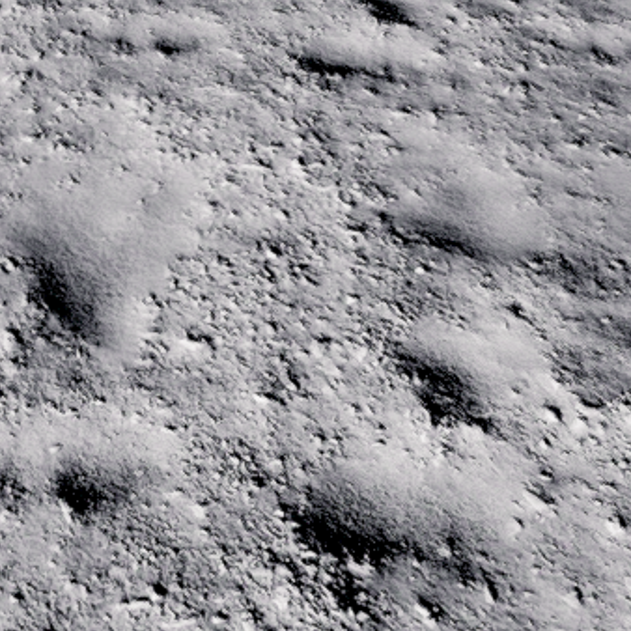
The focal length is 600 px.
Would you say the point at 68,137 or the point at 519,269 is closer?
the point at 519,269

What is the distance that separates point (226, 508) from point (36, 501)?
0.99 metres

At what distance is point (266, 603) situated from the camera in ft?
8.34

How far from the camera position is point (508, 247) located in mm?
4115

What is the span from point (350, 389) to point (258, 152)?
2183 mm

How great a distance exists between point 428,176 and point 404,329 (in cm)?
143

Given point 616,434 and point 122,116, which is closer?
point 616,434

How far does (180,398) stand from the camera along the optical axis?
3.31m

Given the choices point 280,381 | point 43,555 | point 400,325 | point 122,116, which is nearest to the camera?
point 43,555

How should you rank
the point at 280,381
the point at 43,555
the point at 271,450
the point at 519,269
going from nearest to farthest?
1. the point at 43,555
2. the point at 271,450
3. the point at 280,381
4. the point at 519,269

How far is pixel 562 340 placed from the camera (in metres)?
3.63

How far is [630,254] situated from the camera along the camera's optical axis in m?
4.11

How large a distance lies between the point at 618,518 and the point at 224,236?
287cm

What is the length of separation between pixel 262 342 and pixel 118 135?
2.31m

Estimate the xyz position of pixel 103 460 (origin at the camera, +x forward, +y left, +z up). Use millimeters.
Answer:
(3048, 1137, -779)

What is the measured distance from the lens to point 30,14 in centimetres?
585

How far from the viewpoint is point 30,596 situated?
8.29 feet

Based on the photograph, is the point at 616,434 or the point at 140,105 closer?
the point at 616,434

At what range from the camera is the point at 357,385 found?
3.39m

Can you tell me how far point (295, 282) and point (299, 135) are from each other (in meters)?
1.51

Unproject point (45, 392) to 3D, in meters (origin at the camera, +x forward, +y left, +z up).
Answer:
(3.31, 1.55, -0.45)

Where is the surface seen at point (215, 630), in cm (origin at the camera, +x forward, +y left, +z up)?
(245, 45, -141)

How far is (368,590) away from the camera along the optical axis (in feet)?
8.54
